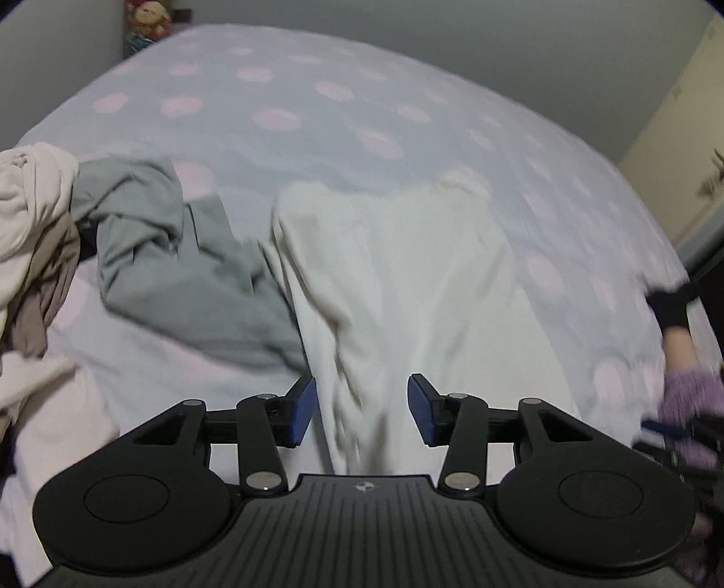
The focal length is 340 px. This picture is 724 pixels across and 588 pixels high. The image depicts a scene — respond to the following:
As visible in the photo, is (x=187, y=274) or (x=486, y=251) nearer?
(x=187, y=274)

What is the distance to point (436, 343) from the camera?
27.8 centimetres

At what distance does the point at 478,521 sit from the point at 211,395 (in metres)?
0.203

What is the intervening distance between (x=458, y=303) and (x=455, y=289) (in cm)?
1.6

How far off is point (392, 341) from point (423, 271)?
9.2cm

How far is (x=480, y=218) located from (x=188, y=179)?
0.343m

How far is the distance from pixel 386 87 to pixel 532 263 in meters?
0.472

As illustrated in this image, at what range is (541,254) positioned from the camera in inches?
16.43

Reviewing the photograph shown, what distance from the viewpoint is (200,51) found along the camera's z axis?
514 mm

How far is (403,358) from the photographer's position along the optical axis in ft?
0.836

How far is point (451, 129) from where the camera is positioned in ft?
1.819

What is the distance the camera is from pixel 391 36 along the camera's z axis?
1300 millimetres

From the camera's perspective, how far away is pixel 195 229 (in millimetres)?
262

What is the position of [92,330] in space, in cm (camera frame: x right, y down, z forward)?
(-20.9, 2.4, 19.3)

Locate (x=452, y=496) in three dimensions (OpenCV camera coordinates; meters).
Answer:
(0.017, 0.038, 0.055)

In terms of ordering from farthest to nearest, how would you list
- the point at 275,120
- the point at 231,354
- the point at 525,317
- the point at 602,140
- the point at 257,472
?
the point at 602,140 > the point at 275,120 > the point at 525,317 > the point at 231,354 > the point at 257,472

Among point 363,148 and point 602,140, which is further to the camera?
point 602,140

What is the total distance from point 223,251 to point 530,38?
193.6cm

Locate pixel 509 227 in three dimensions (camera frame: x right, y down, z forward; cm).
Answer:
(20.0, -10.0, 42.4)

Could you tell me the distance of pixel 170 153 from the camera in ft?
1.030

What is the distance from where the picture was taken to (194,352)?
0.711 ft

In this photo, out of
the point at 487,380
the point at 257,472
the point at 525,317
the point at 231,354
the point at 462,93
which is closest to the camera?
the point at 257,472

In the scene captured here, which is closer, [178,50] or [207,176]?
[207,176]
